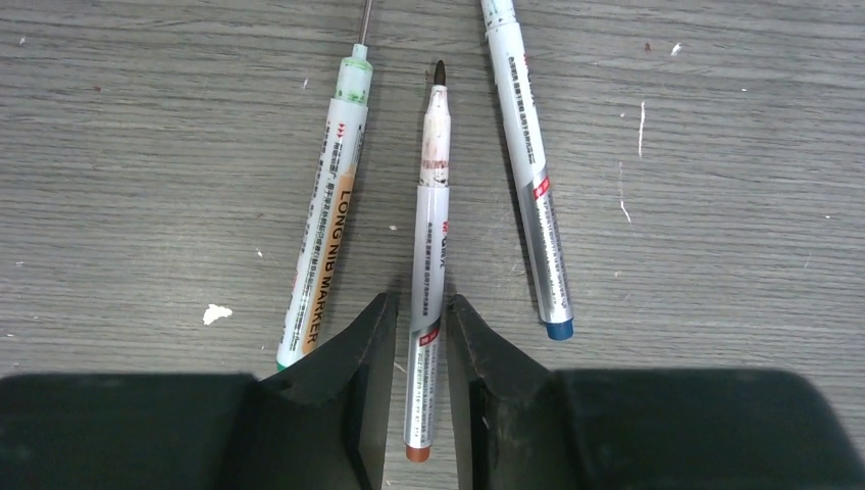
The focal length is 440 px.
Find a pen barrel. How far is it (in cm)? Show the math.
Pixel: (347, 114)
Edges: (304, 233), (341, 241)
Size in the image = √((341 - 304)² + (241 - 233)²) = 38 px
True size ≈ 1.1 cm
Distance = focal length · true size / size in the image = 440 · 1.1 / 38 = 12.7 cm
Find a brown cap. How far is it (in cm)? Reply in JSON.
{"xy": [415, 453], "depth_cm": 15.6}
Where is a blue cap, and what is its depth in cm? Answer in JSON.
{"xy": [560, 331], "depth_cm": 14.6}
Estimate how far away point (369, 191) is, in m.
0.141
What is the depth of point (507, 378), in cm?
7.8
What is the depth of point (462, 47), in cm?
13.0
